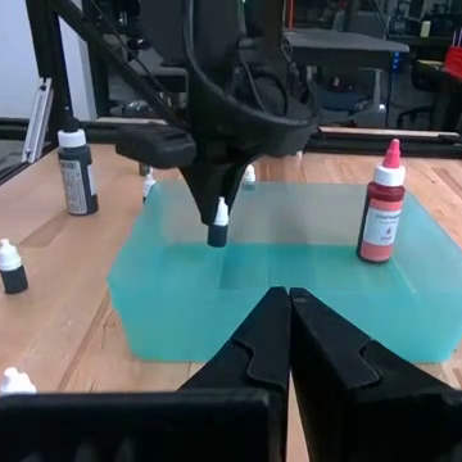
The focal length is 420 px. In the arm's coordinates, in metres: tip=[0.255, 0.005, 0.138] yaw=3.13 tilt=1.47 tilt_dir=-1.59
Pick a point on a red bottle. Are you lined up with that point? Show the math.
Red bottle: at (383, 205)
Where the gripper would land if it went straight down: below the image
Gap right in the image ≈ 0.115 m
Gap up in the image ≈ 0.266 m
Image right, in the arm's axes = (cos(yaw), sin(yaw)) = (cos(3.13), sin(3.13)) = (-1.000, 0.012)
Image up, in the arm's axes = (-sin(yaw), cos(yaw)) = (-0.012, -1.000)
Move = gap right × image right + gap up × image up = 0.115 × (-1.000, 0.012) + 0.266 × (-0.012, -1.000) = (-0.118, -0.265) m
New position = tip + move = (0.255, 0.005) + (-0.118, -0.265) = (0.137, -0.260) m
Distance to move = √((-0.118)² + (-0.265)²) = 0.290 m
Lined up (within 0.02 m)? 0.290 ≥ 0.02, so no
